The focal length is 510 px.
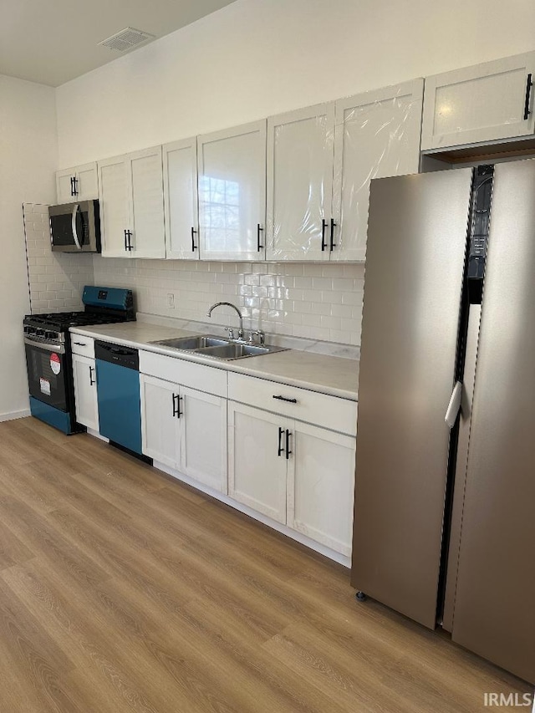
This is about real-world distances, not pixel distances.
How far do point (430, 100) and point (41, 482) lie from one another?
3.27 meters

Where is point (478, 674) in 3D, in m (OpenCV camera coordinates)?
(0.79, 1.19, 1.90)

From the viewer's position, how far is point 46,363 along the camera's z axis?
4434 mm

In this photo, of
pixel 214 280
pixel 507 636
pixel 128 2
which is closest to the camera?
pixel 507 636

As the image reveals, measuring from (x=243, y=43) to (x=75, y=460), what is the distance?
312 cm

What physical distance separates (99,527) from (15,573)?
0.51 m

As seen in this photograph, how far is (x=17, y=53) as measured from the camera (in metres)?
3.94

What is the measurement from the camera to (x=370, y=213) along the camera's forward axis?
2012 millimetres

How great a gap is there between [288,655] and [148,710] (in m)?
0.56

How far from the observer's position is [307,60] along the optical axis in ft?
9.15

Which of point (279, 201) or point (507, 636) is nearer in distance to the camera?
point (507, 636)

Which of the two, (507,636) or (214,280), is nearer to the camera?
(507,636)

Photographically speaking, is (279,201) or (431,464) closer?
(431,464)

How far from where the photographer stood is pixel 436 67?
2271mm

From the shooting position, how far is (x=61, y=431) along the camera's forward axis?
14.7ft

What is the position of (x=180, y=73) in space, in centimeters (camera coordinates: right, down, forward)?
(-61, -199, 357)

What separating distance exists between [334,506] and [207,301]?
2.06m

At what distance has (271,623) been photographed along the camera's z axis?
2.17m

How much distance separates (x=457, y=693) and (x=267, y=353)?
6.42ft

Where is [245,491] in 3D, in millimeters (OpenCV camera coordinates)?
(-128, 783, 2924)

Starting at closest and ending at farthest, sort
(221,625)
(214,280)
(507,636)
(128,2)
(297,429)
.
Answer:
1. (507,636)
2. (221,625)
3. (297,429)
4. (128,2)
5. (214,280)

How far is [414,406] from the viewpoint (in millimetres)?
1968

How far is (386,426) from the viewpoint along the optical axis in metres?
2.07
